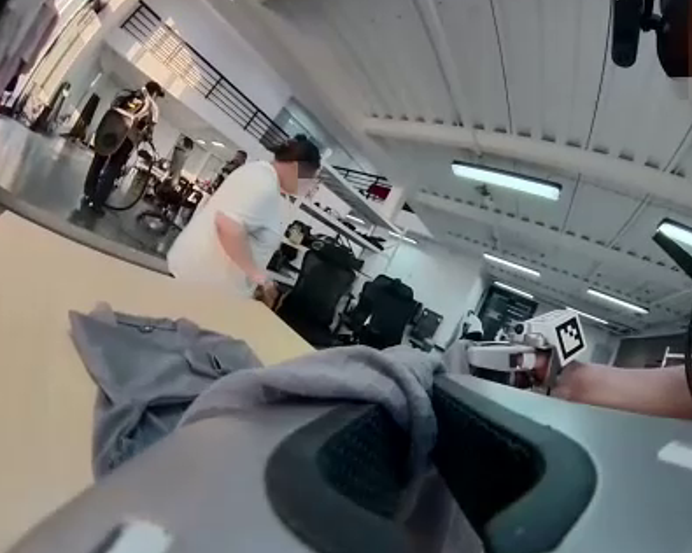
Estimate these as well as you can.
If I'm looking through this camera, how far away is the surface at (296, 32), in m? Digits only.
Answer:
2.03
Say the depth of the surface at (335, 252). Give it in m. Digits only.
Answer:
2.52
Which one is closer up, the surface at (547, 125) or the surface at (307, 20)?
Answer:
surface at (547, 125)
I need to know: is the surface at (579, 93) nearer the camera than the surface at (598, 144) is? Write 1 for yes and 0 for no.
Answer:
1
